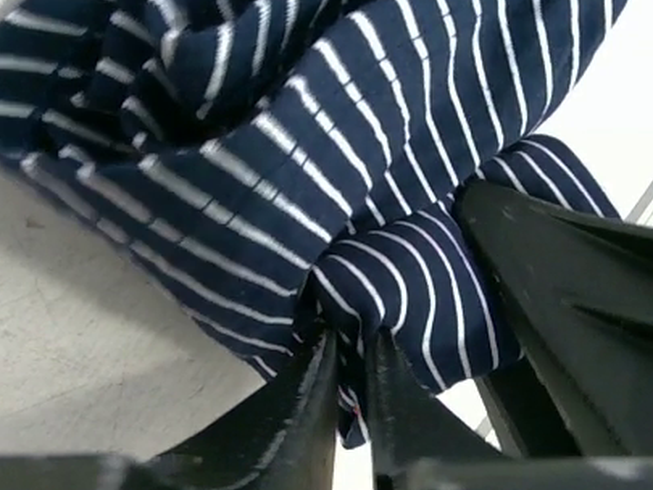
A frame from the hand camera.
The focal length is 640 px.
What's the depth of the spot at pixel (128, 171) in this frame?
8.9 centimetres
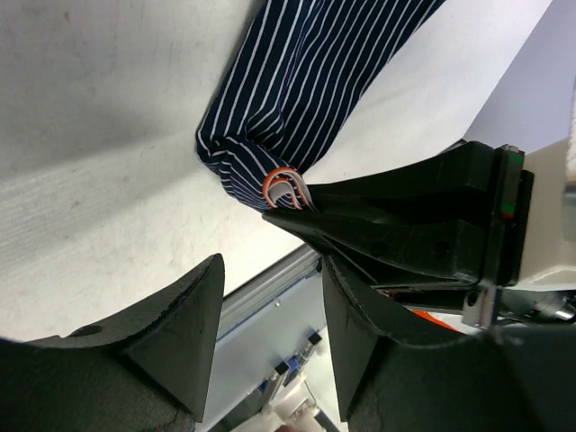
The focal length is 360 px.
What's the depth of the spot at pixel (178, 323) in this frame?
8.7 centimetres
